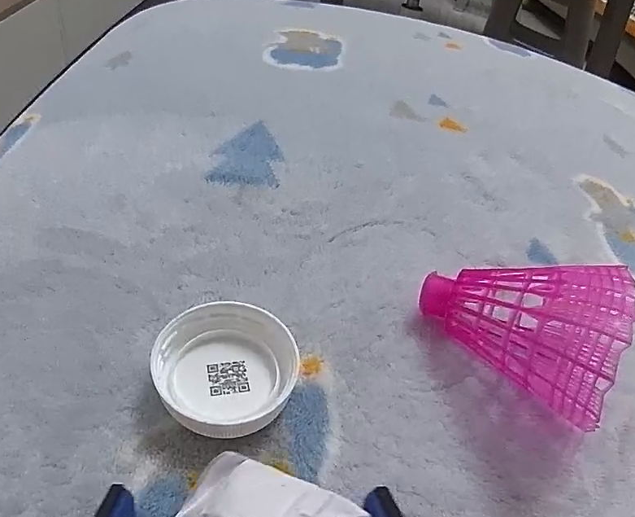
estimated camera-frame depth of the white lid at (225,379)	0.135 meters.
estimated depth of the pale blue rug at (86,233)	0.178 meters.
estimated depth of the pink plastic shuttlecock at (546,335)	0.128 meters.
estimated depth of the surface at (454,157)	0.252 meters.
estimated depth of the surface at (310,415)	0.135 meters.
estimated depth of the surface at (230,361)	0.139 meters.
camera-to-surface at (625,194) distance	0.269 meters.
